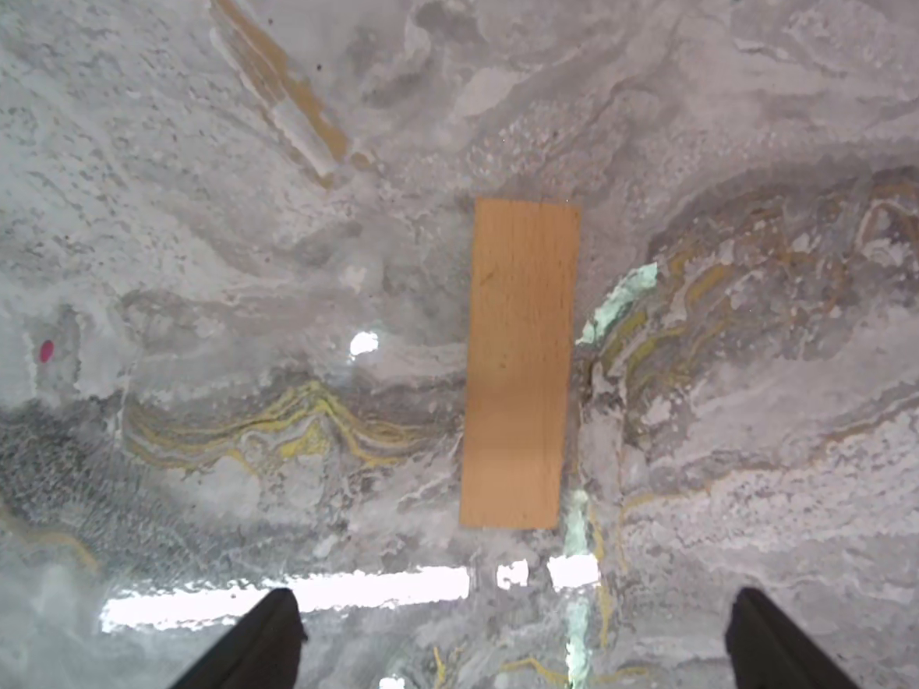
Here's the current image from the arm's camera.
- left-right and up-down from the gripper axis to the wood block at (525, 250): Right by 3 mm, then up by 47 mm
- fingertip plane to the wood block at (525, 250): 53 mm
